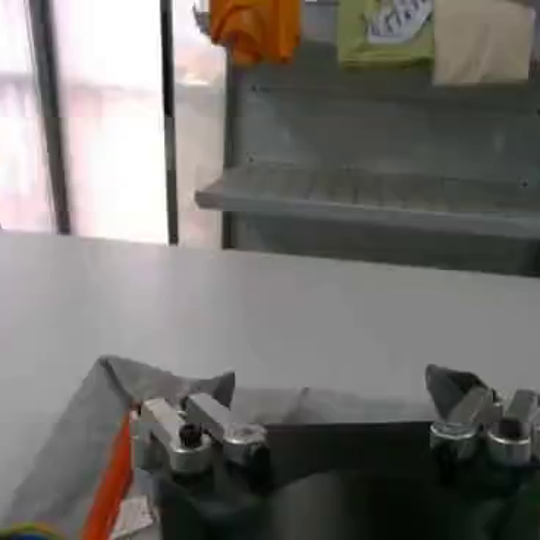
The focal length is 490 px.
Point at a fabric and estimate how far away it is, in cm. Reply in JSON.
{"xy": [383, 27], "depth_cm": 94.8}
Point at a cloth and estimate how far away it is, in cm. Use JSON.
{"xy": [484, 28], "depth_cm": 93.9}
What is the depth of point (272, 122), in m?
1.396
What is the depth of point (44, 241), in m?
0.553
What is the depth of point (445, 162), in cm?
139.6
